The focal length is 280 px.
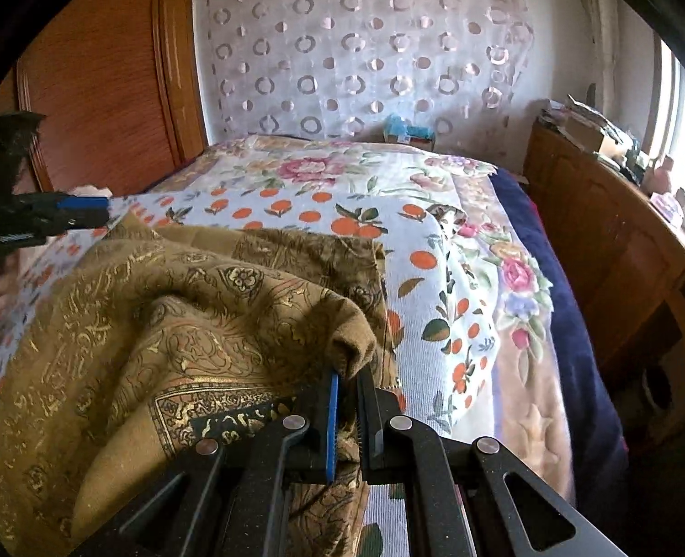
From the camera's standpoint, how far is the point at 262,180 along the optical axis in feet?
3.44

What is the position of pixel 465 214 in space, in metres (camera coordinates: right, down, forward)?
(0.406, -0.216, 0.869)

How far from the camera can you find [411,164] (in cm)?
113.0

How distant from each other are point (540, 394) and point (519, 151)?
177.1 centimetres

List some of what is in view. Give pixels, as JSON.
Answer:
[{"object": "wooden headboard", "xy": [106, 86]}]

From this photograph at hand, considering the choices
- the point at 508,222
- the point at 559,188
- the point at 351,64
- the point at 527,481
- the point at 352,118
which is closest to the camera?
the point at 527,481

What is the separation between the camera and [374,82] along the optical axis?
1502 millimetres

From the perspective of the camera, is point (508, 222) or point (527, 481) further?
point (508, 222)

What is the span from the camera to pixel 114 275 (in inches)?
4.96

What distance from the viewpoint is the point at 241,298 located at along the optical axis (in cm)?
13.5

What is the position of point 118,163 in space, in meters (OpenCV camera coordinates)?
(-0.871, -0.471, 0.791)

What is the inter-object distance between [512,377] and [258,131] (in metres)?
2.12

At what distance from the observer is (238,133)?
1.88m

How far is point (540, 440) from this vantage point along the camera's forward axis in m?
0.34

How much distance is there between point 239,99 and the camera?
1683 millimetres

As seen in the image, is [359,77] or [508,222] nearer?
[508,222]

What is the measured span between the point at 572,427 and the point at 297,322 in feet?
1.82

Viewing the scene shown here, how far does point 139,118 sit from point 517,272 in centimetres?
145.7
